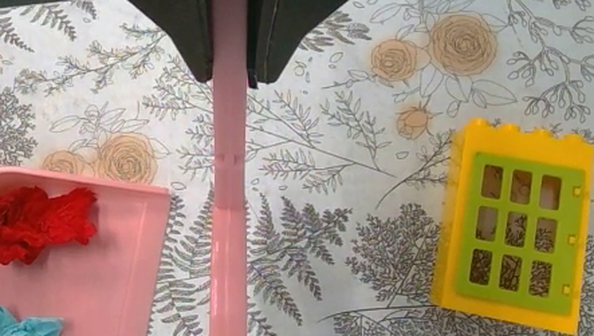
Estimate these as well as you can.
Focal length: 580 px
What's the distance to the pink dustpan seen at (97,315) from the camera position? Estimated at 33.1 centimeters.
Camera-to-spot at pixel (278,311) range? Looks like 33.2 centimeters.
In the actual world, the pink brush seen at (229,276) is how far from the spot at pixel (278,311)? roughly 21.7 centimeters
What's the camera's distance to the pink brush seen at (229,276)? About 12.3 centimeters.
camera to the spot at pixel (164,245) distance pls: It's roughly 33.8 centimeters from the lens.
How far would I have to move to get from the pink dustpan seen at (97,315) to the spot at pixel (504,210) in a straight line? Around 23.3 centimeters, point to point.
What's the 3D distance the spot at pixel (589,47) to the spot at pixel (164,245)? Roughly 27.4 centimeters.
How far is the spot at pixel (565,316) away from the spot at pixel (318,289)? roughly 12.3 centimeters
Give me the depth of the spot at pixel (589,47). The spot at pixel (589,47) sits about 35.5 centimeters away.
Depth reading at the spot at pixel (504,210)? Maybe 30.7 centimeters.
